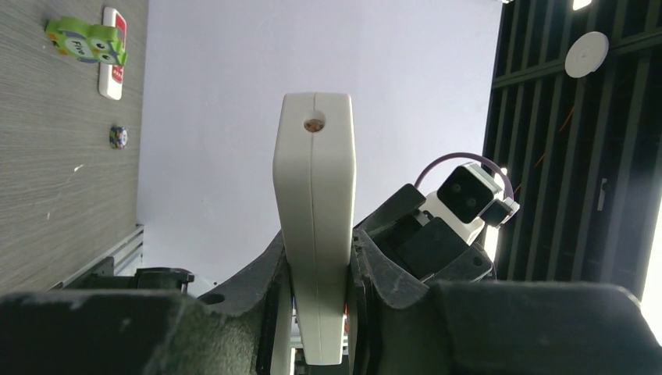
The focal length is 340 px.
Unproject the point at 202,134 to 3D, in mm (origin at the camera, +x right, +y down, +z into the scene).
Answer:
(-307, -129, 805)

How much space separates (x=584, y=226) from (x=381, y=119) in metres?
1.605

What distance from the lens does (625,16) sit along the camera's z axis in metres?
1.715

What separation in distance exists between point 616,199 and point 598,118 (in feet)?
1.468

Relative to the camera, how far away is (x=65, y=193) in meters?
0.443

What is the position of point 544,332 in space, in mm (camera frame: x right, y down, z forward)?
(20, 14, 31)

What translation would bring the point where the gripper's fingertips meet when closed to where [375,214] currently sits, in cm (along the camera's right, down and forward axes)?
(3.9, 0.2, 12.1)

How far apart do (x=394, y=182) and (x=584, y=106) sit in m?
1.604

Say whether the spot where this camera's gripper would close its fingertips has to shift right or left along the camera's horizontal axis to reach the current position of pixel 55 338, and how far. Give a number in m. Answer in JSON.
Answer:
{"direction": "left", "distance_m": 0.022}

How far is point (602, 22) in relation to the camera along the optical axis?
6.122 ft

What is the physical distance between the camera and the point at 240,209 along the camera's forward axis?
850mm

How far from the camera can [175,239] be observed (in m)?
0.823

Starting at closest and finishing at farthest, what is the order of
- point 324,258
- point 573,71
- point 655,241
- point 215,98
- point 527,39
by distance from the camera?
point 324,258 < point 215,98 < point 655,241 < point 573,71 < point 527,39

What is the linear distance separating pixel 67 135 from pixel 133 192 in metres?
0.310

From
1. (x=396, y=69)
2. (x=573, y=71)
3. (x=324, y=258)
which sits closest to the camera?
(x=324, y=258)

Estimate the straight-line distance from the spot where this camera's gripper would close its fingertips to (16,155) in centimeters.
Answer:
37.3

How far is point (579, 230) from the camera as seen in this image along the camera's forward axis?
190.9 centimetres

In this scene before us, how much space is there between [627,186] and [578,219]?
0.367m

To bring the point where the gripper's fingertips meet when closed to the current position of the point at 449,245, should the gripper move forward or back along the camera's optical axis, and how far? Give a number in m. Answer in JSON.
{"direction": "forward", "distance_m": 0.133}

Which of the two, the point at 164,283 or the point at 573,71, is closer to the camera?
the point at 164,283

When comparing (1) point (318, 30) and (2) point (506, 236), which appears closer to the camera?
(1) point (318, 30)

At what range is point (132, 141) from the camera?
0.689 m

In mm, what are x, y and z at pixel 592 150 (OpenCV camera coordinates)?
(1495, -218, 1907)

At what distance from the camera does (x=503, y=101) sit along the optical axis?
99.58 inches

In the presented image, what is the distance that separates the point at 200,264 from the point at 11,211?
1.740 feet

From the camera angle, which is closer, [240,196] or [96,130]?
[96,130]

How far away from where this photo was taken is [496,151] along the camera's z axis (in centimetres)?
257.5
